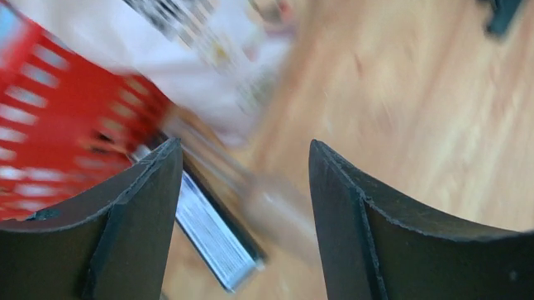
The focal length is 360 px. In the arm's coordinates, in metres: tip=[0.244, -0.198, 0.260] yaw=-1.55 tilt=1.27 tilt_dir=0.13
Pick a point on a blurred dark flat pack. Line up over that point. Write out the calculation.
Blurred dark flat pack: pixel (217, 238)
Spot straight below the gripper: (326, 203)
Gap right in the image ~ -0.101 m
Gap up in the image ~ -0.035 m
Image right, in the arm's axes = (cos(yaw), sin(yaw)) = (cos(-1.55), sin(-1.55)) = (0.021, -1.000)
Image up, in the arm's axes = (-sin(yaw), cos(yaw)) = (1.000, 0.021)
Move = gap right * image right + gap up * image up = -0.101 * (0.021, -1.000) + (-0.035) * (1.000, 0.021) = (-0.037, 0.100) m
Target = tip + move = (0.244, -0.198) + (-0.037, 0.100) = (0.207, -0.098) m
Distance to move = sqrt((-0.037)**2 + 0.100**2) = 0.107 m
Lined up to begin with (within 0.02 m)? 0.107 >= 0.02, so no
